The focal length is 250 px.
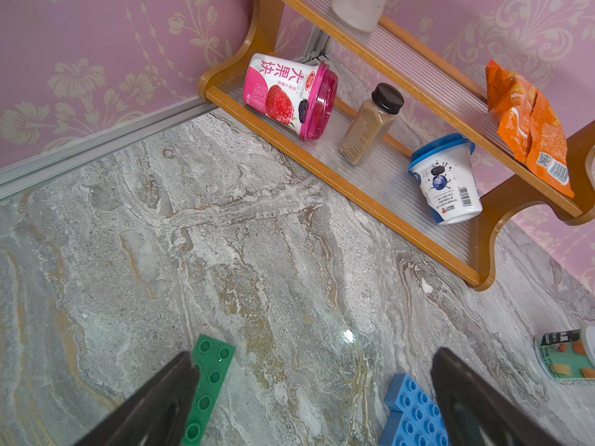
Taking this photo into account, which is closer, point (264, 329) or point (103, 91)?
point (264, 329)

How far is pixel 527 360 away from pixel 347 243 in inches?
12.55

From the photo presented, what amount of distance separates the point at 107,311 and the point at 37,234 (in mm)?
85

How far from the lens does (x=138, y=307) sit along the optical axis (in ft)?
0.73

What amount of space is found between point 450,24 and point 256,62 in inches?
15.00

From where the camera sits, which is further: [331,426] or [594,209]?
[594,209]

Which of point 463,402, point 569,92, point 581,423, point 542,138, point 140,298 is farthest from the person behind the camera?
point 569,92

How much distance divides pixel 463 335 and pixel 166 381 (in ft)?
1.23

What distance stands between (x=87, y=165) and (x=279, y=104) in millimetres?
217

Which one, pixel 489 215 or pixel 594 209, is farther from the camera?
pixel 489 215

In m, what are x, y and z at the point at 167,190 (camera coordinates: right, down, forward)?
(-0.138, -0.032, 0.278)

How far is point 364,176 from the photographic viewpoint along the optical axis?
0.40 meters

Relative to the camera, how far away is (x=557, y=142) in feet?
0.91

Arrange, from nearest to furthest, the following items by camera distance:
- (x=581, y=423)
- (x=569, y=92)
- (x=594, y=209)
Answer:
(x=594, y=209)
(x=581, y=423)
(x=569, y=92)

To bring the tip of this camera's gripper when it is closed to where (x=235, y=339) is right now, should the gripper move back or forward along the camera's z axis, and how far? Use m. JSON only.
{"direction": "forward", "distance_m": 0.140}

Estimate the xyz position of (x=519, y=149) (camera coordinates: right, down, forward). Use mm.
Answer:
(247, -76, 259)

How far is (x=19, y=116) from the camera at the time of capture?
0.26 meters

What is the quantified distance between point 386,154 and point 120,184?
1.303 feet

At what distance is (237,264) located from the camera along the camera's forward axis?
0.877 feet

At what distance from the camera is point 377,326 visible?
290mm

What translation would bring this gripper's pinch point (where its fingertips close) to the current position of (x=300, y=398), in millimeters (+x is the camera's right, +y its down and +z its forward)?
(-4, 101, 135)

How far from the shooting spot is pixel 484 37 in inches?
16.37

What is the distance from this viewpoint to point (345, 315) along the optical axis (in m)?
0.28

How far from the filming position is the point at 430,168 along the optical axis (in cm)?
37.4

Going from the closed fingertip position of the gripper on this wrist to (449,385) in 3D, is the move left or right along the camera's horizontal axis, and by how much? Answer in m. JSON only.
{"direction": "right", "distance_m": 0.044}

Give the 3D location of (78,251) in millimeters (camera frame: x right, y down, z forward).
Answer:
(-185, 22, 227)

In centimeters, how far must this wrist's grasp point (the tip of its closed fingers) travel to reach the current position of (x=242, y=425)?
16.3
